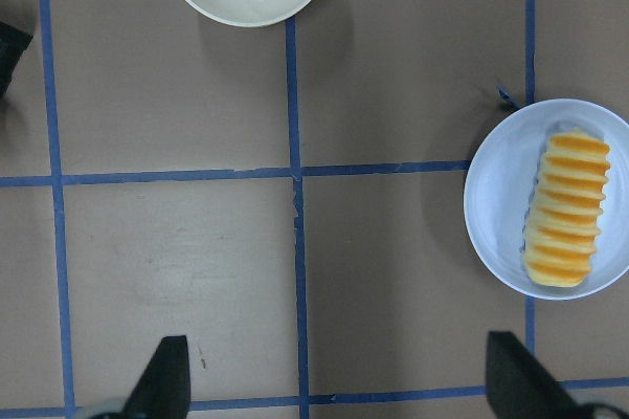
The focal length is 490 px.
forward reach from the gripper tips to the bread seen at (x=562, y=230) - 298 mm.
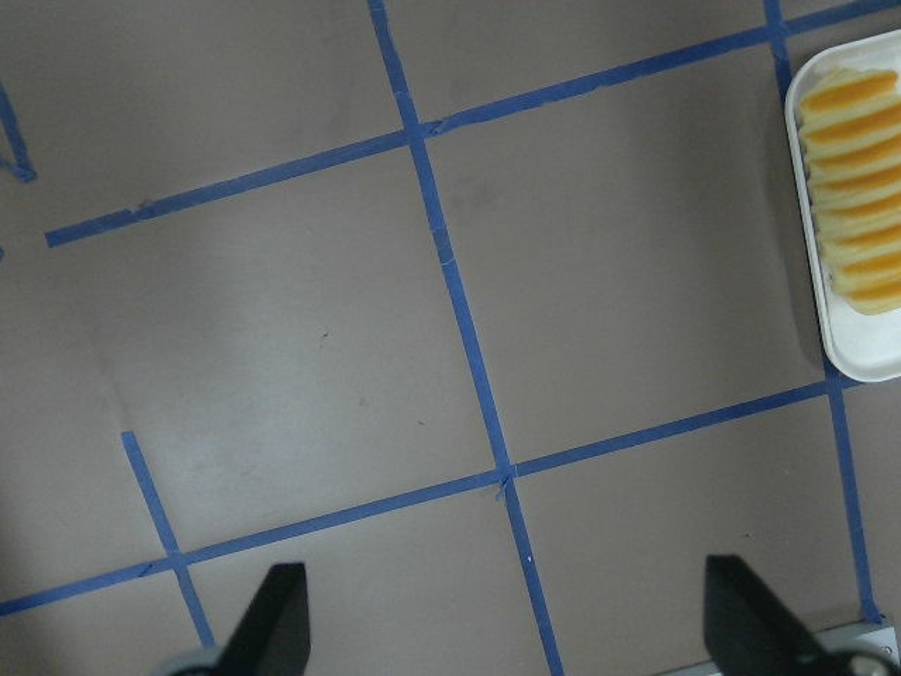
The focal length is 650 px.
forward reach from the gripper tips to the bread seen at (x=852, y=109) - 245 mm.
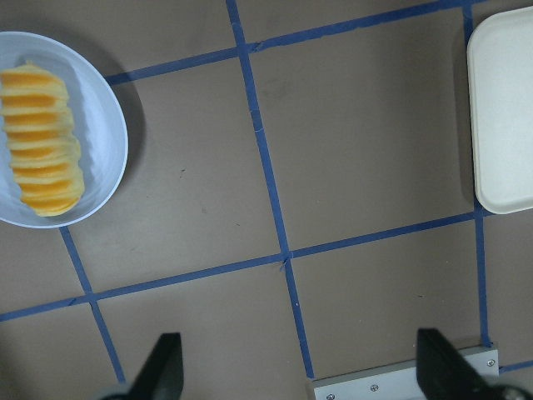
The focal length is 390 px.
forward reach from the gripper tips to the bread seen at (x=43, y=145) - 228 mm.
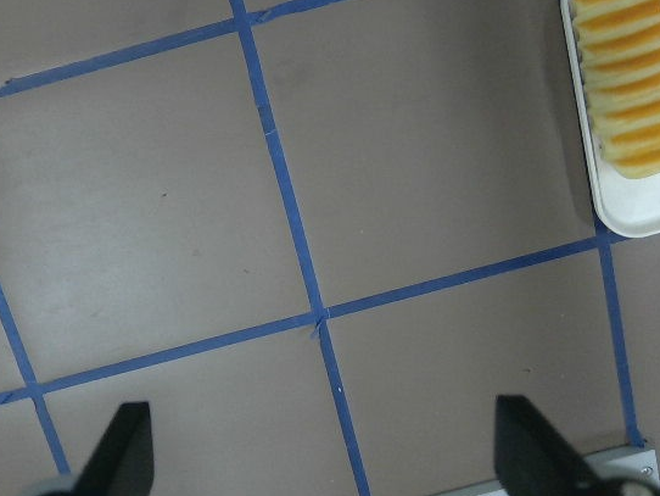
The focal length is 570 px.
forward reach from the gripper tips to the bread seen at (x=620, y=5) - 245 mm.
